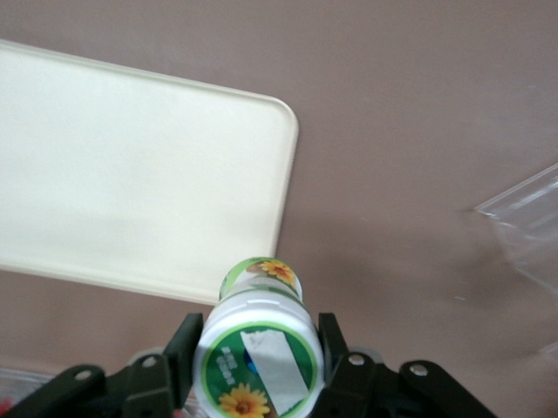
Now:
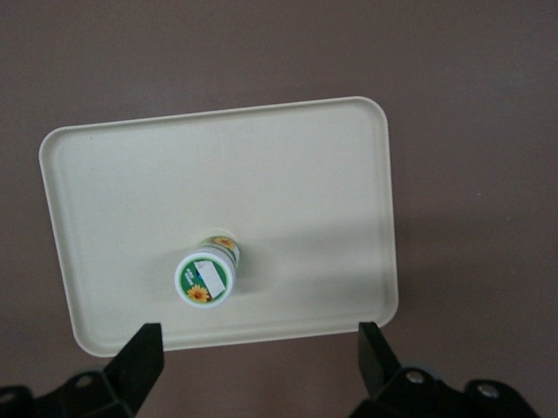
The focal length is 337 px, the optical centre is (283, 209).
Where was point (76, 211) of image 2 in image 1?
out of view
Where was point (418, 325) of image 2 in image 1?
hidden
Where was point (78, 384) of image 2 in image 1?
on the gripper
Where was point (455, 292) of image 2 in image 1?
[318, 295]
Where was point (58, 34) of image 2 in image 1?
out of view
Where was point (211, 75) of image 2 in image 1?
[149, 36]
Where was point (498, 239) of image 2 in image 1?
[367, 262]
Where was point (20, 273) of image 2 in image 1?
out of view
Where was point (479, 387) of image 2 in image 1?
on the gripper
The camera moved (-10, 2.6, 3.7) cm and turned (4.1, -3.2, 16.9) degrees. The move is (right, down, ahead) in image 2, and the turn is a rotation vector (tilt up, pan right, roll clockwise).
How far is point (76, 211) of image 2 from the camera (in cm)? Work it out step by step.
In image 1: out of view, so can't triangulate
Depth by eye: about 37.9 cm
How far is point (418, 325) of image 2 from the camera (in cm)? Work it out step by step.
In image 1: hidden, so can't triangulate
Depth by eye: about 40.9 cm
